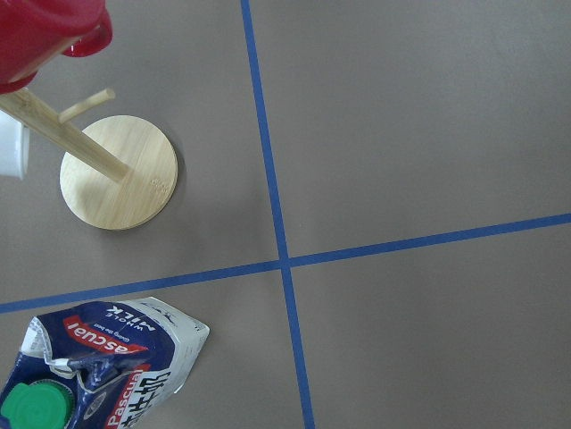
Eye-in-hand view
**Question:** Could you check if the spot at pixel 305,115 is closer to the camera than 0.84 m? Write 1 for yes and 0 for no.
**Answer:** 1

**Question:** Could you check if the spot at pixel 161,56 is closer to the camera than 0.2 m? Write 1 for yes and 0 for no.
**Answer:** 0

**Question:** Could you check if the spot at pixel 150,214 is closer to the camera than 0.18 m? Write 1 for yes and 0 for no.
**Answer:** 0

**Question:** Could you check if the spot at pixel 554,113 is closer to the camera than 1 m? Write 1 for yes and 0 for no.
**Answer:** 1

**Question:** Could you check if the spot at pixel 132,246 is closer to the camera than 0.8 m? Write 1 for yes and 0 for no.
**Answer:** 1

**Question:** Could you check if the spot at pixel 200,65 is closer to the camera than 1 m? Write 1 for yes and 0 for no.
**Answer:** 1

